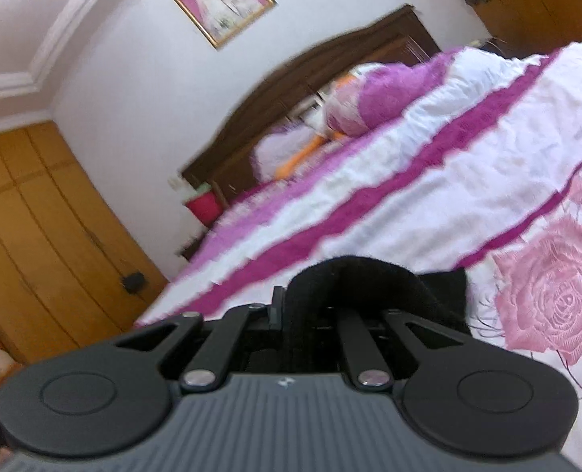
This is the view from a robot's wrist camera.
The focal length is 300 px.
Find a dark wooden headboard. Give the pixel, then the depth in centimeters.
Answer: (363, 41), 166 cm
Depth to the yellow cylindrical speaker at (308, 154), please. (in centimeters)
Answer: Not in the image
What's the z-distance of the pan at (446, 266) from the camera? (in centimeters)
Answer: Pan not visible
